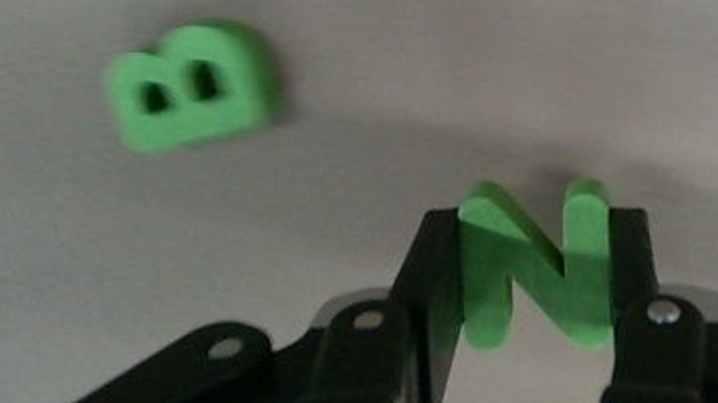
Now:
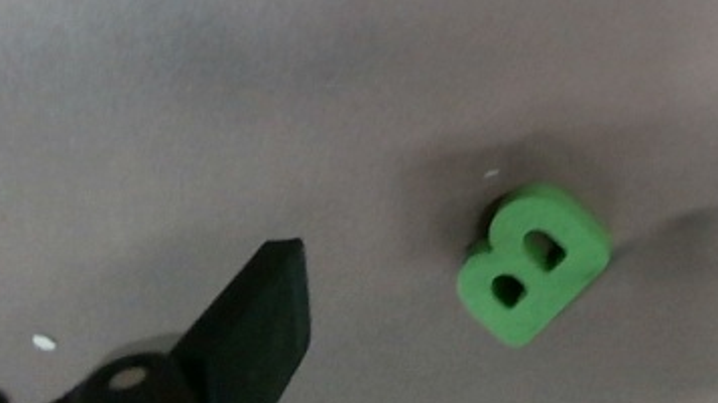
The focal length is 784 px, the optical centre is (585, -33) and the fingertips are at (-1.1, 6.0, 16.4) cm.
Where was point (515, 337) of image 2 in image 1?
[138, 142]
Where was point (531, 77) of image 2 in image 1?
out of view
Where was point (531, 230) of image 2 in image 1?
[201, 59]
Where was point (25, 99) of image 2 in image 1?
out of view
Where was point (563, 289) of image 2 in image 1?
[203, 124]
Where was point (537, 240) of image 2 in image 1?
[201, 71]
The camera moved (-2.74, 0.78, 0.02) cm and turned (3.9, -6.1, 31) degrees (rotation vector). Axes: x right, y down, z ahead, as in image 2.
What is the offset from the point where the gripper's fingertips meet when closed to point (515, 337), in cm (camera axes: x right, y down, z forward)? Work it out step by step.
Same point in image 1: (138, 142)
Lens distortion: small
Corrected for the turn = (138, 142) rotated by (-3.9, 6.1, -31) degrees = (390, 369)
Shift in x = 390 − 515 = -125 px
Pixels from centre = 390 − 585 = -195 px
Depth = (focal length × move right − pixels from centre × move ahead) / shift = (784 × (-2.74) − (-195) × 0.02) / (-125) = (-2148.16 − (-3.9)) / (-125) = -2144.26 / (-125) = 17.2 cm
Right of the camera = (x − centre x) × depth / focal length = (515 − 585) × 17.2 / 784 = -1.5 cm
Down from the camera = (y − centre y) × depth / focal length = (337 − (-33)) × 17.2 / 784 = 8.1 cm
From the fingertips = (right, down, depth) − fingertips = (-1.5, 8.1, 17.2) − (-1.1, 6.0, 16.4) = (-0.4, 2.1, 0.8) cm
Would the fingertips close on that exact spot? no
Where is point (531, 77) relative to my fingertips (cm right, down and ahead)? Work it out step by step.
Same point in image 1: out of view, so can't triangulate
Estimated depth ≈ 16.8 cm
Right of the camera = (x − centre x) × depth / focal length = (531 − 585) × 16.8 / 784 = -1.2 cm
Down from the camera = (y − centre y) × depth / focal length = (77 − (-33)) × 16.8 / 784 = 2.4 cm
From the fingertips = (right, down, depth) − fingertips = (-1.2, 2.4, 16.8) − (-1.1, 6.0, 16.4) = (-0.1, -3.6, 0.4) cm
Would the fingertips close on that exact spot? no
